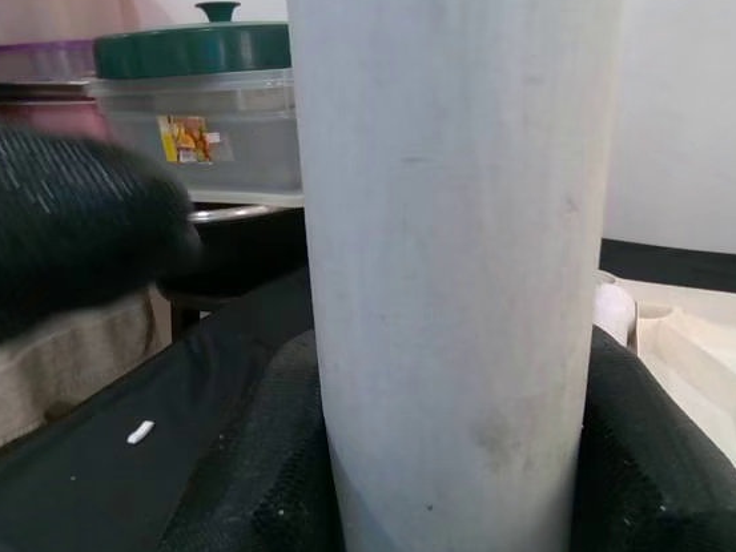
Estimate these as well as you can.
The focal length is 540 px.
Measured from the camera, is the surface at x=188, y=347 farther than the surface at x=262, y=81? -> no
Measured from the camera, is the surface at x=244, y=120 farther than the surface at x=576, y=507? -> yes
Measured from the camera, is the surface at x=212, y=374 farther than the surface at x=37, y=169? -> yes
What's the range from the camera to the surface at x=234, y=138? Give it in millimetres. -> 588
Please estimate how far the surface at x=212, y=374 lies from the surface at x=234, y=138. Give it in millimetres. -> 283
